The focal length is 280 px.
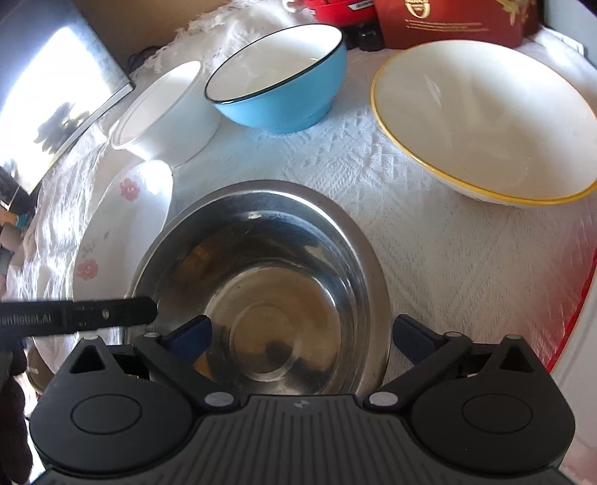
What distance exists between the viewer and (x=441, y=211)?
0.163 metres

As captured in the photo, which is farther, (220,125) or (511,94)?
(220,125)

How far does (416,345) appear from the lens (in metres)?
0.095

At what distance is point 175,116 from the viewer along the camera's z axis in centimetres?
24.0

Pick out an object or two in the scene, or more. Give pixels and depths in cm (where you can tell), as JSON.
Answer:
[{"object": "white textured cloth", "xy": [429, 239], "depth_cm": 15.9}, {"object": "yellow-rimmed bowl", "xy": [485, 123], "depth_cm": 17.0}, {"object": "blue bowl", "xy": [280, 75]}]

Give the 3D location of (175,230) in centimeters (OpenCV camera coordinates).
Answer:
(-7.6, -1.3, 15.5)

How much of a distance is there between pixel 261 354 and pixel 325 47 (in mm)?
266

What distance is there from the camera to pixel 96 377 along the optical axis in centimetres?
5.2

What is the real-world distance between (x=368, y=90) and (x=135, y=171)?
276 millimetres

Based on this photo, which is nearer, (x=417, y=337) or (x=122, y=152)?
(x=417, y=337)

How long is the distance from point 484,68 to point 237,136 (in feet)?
0.830

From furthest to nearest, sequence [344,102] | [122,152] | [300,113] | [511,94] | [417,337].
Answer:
1. [122,152]
2. [344,102]
3. [300,113]
4. [511,94]
5. [417,337]

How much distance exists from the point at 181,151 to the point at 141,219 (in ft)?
0.296

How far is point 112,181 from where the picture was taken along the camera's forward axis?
329 mm

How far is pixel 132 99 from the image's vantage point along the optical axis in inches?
14.27

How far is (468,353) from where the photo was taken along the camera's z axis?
7.2 cm

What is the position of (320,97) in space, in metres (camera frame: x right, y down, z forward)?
(0.015, -0.126, 0.202)

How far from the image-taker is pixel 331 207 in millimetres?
119
